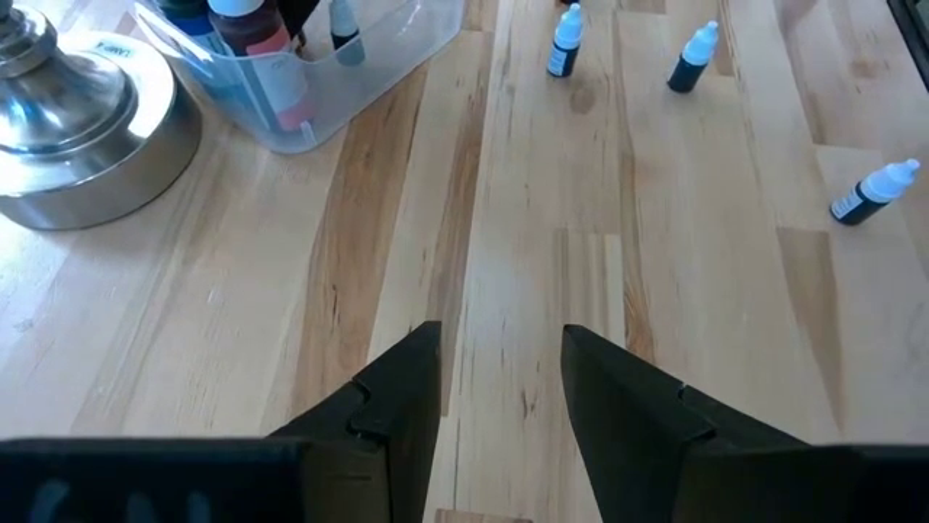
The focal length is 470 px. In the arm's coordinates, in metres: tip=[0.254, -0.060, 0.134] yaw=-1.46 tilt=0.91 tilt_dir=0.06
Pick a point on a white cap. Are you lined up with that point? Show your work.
White cap: pixel (701, 45)
Where the gripper would land if lowered straight down: (474, 457)
Gap right in the image ≈ 0.148 m
Gap up in the image ≈ 0.242 m
Image right, in the arm's axes = (cos(yaw), sin(yaw)) = (cos(-1.46), sin(-1.46)) = (0.111, -0.994)
Image up, in the arm's axes = (-sin(yaw), cos(yaw)) = (0.994, 0.111)
Move = gap right × image right + gap up × image up = 0.148 × (0.111, -0.994) + 0.242 × (0.994, 0.111) = (0.257, -0.120) m
Goal = tip + move = (0.254, -0.060) + (0.257, -0.120) = (0.511, -0.180) m
Length of the move = √(0.257² + (-0.120)²) = 0.284 m
Lined up (within 0.02 m)? 0.284 ≥ 0.02, so no
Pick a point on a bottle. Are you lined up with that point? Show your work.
Bottle: pixel (878, 189)
Where the gripper would land if lowered straight down: (474, 457)
Gap right in the image ≈ 0.225 m
Gap up in the image ≈ 0.133 m
Image right, in the arm's axes = (cos(yaw), sin(yaw)) = (cos(-1.46), sin(-1.46)) = (0.111, -0.994)
Image up, in the arm's axes = (-sin(yaw), cos(yaw)) = (0.994, 0.111)
Move = gap right × image right + gap up × image up = 0.225 × (0.111, -0.994) + 0.133 × (0.994, 0.111) = (0.157, -0.209) m
Goal = tip + move = (0.254, -0.060) + (0.157, -0.209) = (0.411, -0.269) m
Length of the move = √(0.157² + (-0.209)²) = 0.261 m
Lined up (within 0.02 m)? 0.261 ≥ 0.02, so no
